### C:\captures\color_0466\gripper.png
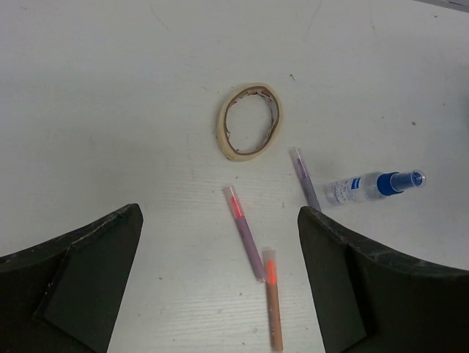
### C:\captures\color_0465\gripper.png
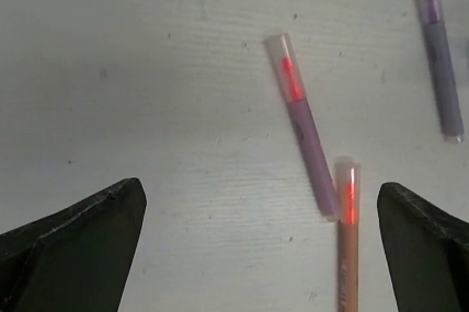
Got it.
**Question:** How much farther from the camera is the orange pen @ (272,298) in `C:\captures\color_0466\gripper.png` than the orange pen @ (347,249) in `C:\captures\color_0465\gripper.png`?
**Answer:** 0.058 m.

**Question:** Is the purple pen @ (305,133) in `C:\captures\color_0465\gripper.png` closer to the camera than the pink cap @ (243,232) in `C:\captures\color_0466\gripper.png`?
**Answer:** Yes.

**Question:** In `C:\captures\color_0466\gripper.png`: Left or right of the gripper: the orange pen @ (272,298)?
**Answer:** Right.

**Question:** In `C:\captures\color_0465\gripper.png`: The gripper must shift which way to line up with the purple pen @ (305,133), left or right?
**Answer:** Right.

